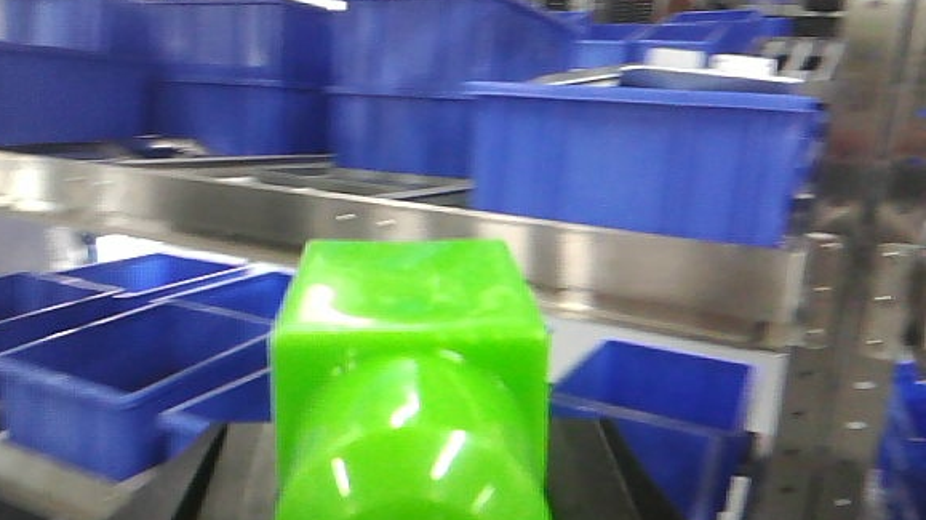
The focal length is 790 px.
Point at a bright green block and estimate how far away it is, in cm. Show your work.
Location: (410, 364)
Edge pixels: (277, 453), (547, 453)
Span in the image = 547 - 277 = 270 px
True span ~ 3.2 cm
Depth = focal length * true span / span in the image = 790 * 3.2 / 270 = 9.4 cm
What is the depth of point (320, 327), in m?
0.09
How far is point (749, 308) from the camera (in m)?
0.85
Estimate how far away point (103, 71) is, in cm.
155.0
